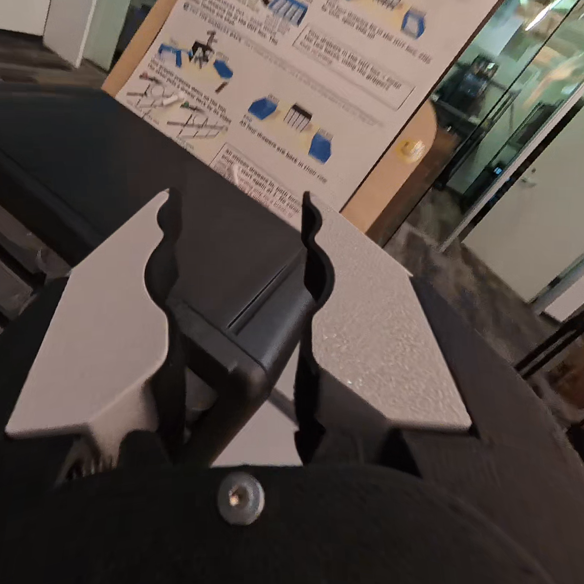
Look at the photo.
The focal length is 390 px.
From the camera's point of view, how much farther is point (136, 86) than point (446, 315)?
A: 0.306 m
B: 0.473 m
-> A
From the camera's point of view, how much farther is point (583, 342) than point (286, 6)?
A: 2.380 m
B: 1.404 m
-> A
From the camera's point of view, how much farther is point (425, 7) than point (432, 303)?
A: 0.270 m
B: 0.394 m
-> A
Tell me the distance from the viewpoint to point (572, 206).
A: 1.168 m
B: 3.741 m
C: 6.693 m
D: 2.091 m
-> B
how far between point (136, 86) and point (572, 206)
A: 2.000 m
B: 4.290 m
C: 0.932 m
-> B
